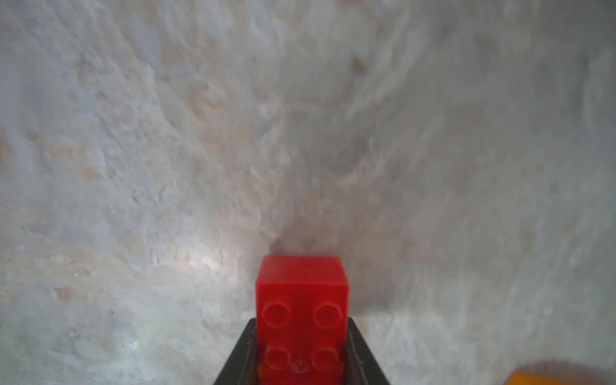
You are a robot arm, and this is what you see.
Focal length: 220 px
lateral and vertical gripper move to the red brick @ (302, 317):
right 0 centimetres, up 2 centimetres
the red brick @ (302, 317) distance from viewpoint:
7 centimetres
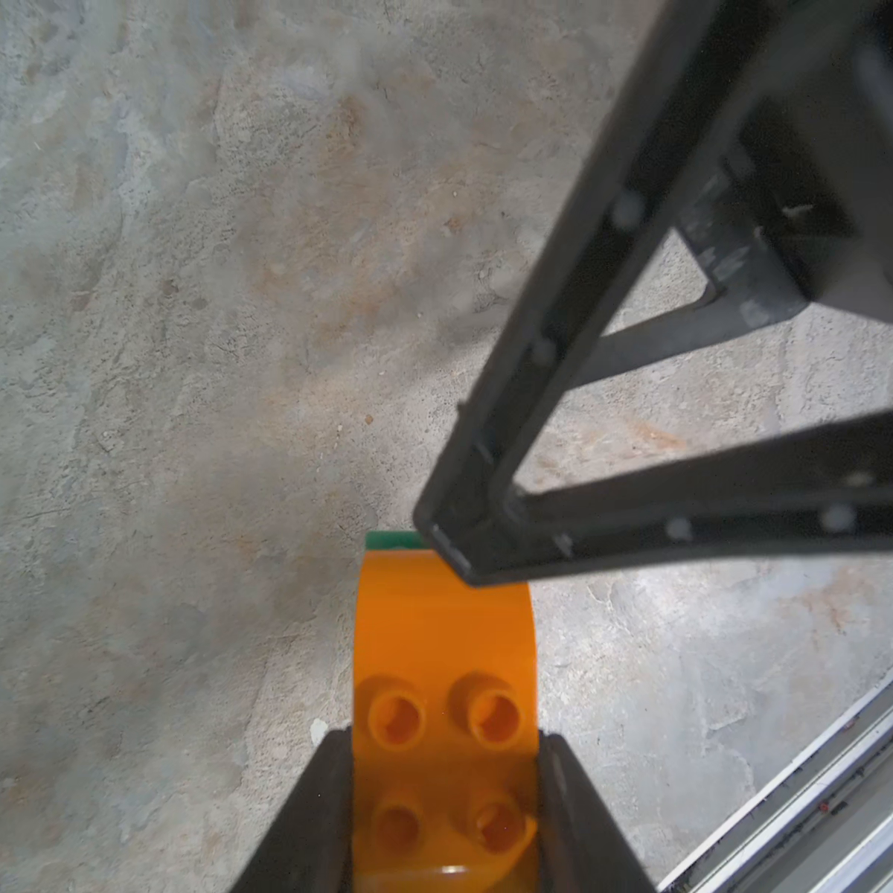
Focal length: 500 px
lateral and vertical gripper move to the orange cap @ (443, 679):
left 0 centimetres, up 3 centimetres
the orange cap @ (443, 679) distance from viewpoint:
8 centimetres
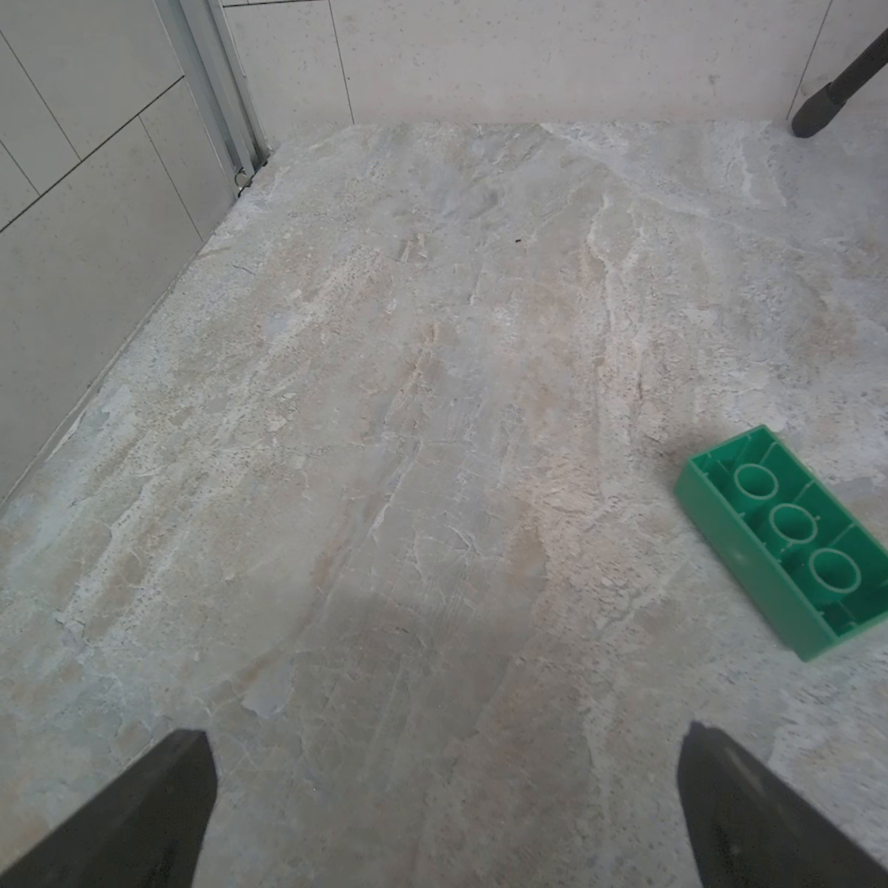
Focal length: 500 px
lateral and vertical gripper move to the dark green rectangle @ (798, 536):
right 10 centimetres, up 0 centimetres
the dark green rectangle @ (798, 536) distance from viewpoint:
15 centimetres
